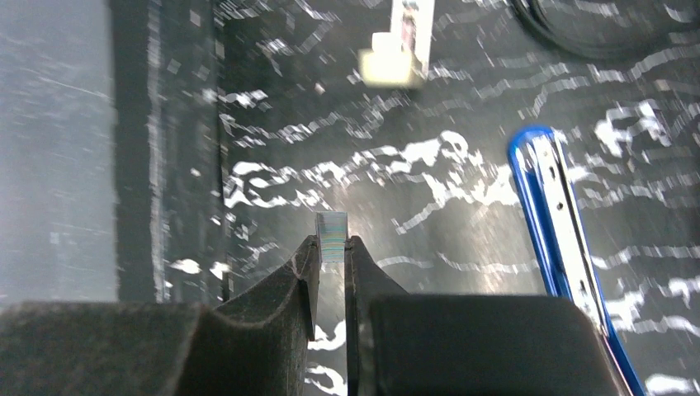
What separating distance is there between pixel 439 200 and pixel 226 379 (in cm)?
25.7

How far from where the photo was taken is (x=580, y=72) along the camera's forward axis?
0.26 m

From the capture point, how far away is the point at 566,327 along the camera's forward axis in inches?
1.27

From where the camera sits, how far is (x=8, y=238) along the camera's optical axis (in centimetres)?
39.7

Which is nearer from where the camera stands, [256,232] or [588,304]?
[588,304]

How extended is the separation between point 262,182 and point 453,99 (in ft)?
0.59

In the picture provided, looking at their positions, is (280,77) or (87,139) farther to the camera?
(87,139)

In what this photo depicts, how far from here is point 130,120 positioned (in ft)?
1.18

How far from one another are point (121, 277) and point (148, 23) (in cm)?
25.7

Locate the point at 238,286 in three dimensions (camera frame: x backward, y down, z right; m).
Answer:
(-0.328, 0.078, -0.103)

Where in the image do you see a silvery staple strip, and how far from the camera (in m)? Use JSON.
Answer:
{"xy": [332, 224], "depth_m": 0.146}

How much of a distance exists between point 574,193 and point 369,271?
0.23 m

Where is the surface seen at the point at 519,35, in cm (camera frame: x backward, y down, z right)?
(-27.5, -12.8, 13.1)

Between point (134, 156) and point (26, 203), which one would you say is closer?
point (134, 156)

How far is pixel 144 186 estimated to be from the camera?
354mm

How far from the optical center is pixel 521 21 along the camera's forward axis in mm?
274

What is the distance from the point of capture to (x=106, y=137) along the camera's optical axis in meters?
0.36

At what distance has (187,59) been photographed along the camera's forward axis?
13.61 inches
